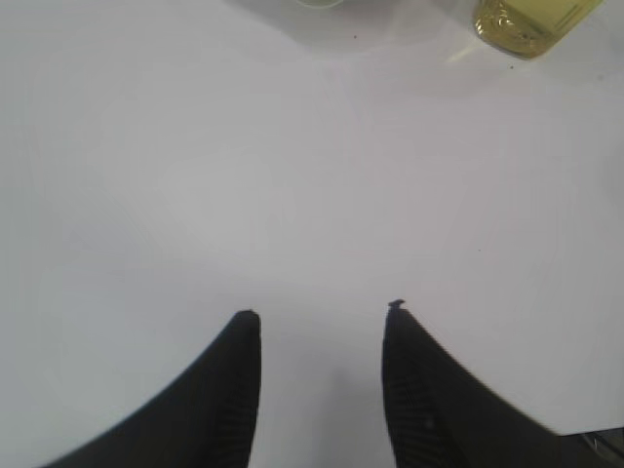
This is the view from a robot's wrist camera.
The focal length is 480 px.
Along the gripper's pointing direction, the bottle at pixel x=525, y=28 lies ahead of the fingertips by 255 millimeters.
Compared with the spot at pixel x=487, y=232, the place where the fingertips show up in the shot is lower.
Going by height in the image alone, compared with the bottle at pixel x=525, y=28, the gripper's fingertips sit lower.
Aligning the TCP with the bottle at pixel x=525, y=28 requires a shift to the right.
